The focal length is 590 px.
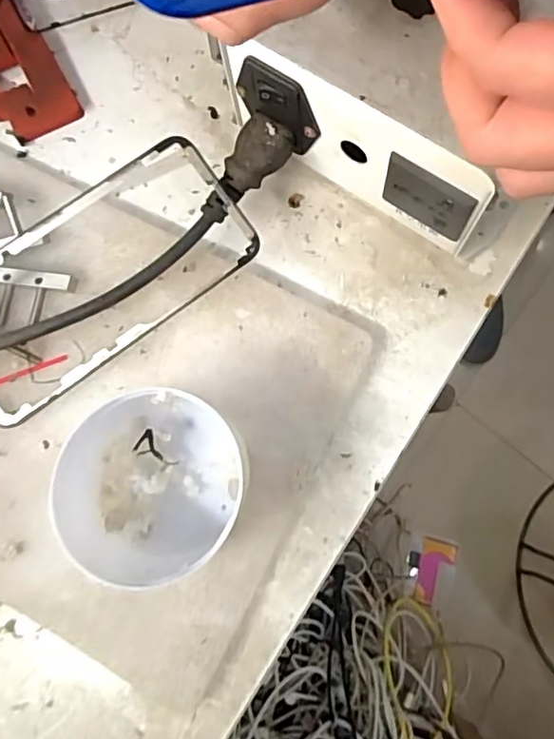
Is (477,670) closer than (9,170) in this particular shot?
No

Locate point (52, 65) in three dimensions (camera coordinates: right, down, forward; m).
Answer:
(-0.126, -0.173, 0.315)

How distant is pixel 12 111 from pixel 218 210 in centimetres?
13.6

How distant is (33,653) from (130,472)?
8.2cm

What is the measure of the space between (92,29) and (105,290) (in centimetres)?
16.6

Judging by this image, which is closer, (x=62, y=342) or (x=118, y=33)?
(x=62, y=342)

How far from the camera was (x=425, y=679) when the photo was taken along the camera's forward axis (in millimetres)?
777

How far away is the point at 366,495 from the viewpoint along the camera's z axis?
27.5cm

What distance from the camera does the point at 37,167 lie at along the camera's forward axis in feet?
1.01

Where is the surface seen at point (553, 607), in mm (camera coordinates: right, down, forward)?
(423, 342, 943)

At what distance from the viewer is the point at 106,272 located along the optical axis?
29.0 cm

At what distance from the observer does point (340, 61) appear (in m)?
0.22

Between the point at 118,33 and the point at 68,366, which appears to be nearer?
the point at 68,366

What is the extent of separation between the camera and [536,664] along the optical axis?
0.94 m

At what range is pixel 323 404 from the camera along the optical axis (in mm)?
273

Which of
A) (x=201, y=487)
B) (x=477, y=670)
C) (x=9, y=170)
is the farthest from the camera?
(x=477, y=670)

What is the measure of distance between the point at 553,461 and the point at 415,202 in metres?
0.86

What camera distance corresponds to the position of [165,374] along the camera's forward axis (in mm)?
282

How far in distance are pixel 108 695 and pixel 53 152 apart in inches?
9.81

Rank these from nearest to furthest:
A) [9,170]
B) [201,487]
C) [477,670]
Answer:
1. [201,487]
2. [9,170]
3. [477,670]

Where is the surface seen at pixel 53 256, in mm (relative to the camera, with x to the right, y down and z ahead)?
(-107, -59, 292)

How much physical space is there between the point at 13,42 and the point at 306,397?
0.25m

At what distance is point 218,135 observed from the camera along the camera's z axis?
308mm
